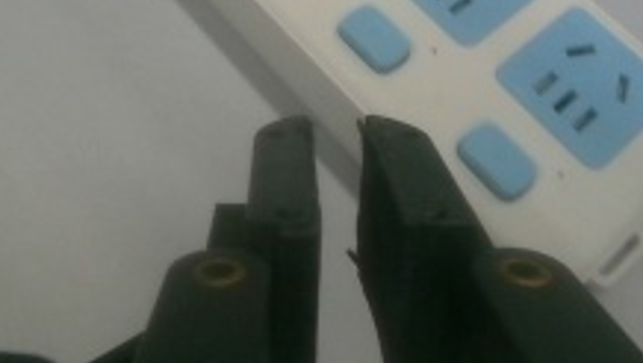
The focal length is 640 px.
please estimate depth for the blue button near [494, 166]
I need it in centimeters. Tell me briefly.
15.1 cm, roughly.

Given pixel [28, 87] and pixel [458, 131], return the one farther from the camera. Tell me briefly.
Pixel [28, 87], it's more distant.

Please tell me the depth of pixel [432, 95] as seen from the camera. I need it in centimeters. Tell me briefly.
Close to 15.8 cm.

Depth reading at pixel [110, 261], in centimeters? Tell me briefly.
Depth: 16.7 cm.

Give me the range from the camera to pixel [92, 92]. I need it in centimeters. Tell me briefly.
Roughly 18.1 cm.

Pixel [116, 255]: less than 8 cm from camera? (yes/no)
No

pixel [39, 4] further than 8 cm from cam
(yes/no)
Yes

